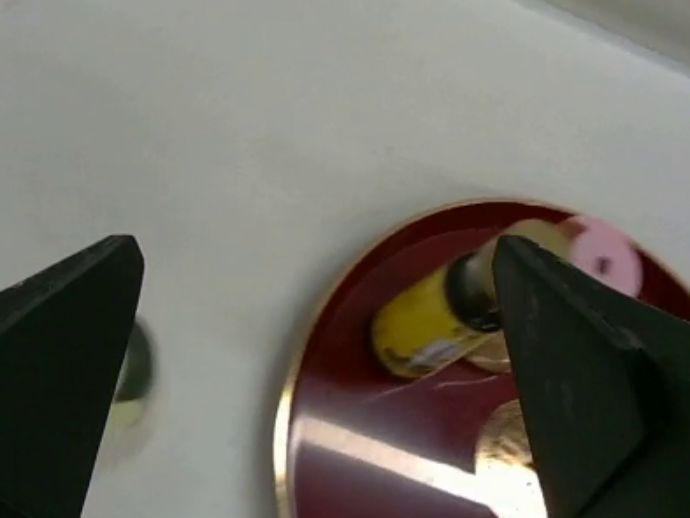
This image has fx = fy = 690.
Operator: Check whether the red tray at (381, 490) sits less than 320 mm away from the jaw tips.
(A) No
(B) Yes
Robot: B
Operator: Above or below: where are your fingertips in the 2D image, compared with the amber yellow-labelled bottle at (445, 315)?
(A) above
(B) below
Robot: A
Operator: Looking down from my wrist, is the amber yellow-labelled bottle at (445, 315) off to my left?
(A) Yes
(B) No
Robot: B
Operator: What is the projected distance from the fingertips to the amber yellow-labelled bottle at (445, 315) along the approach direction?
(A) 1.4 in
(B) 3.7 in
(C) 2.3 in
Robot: C
